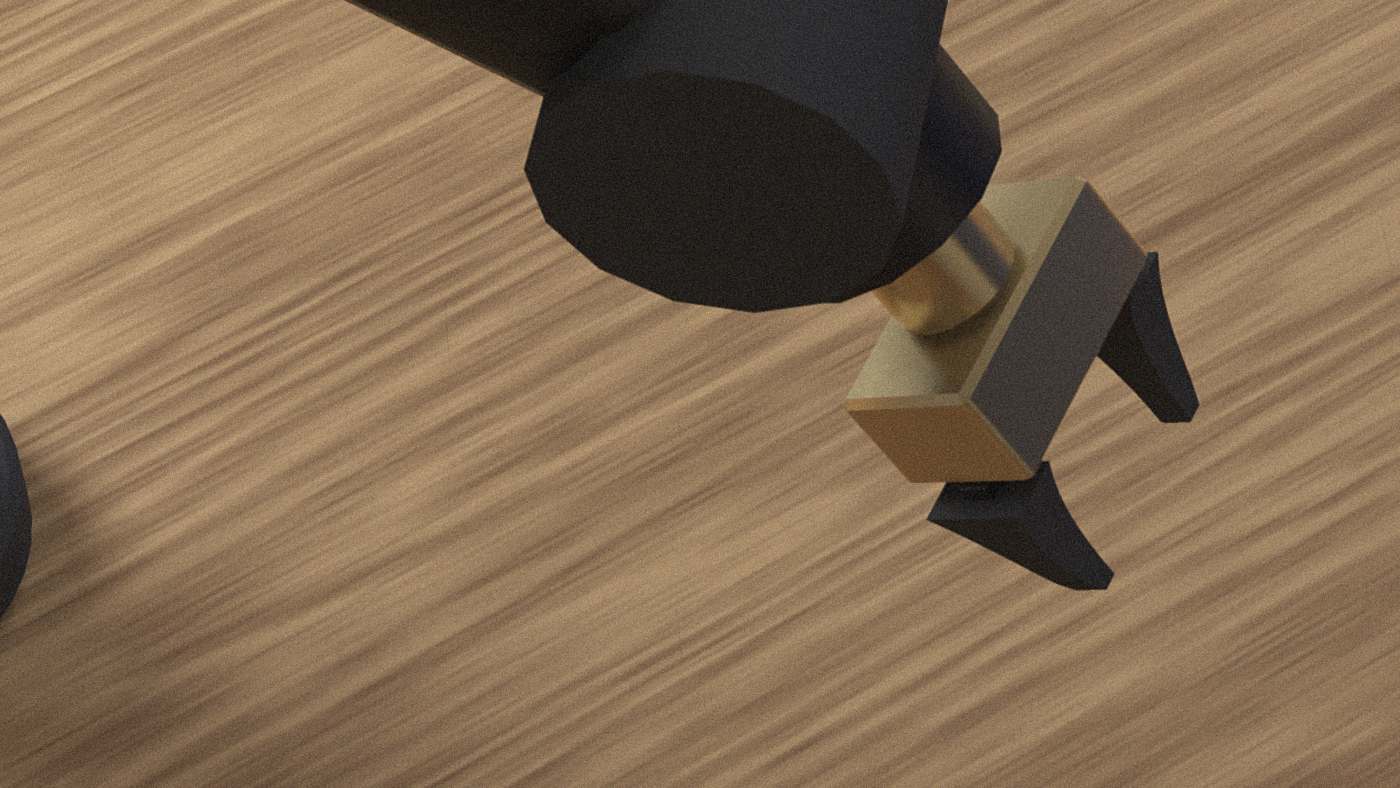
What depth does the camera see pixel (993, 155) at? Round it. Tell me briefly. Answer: Along the camera's viewing axis, pixel (993, 155) is 4 feet out.
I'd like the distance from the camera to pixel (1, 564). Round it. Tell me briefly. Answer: From the lens, pixel (1, 564) is about 5 feet away.
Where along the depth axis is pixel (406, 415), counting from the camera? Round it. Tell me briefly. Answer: Looking through the camera, pixel (406, 415) is about 5 feet away.
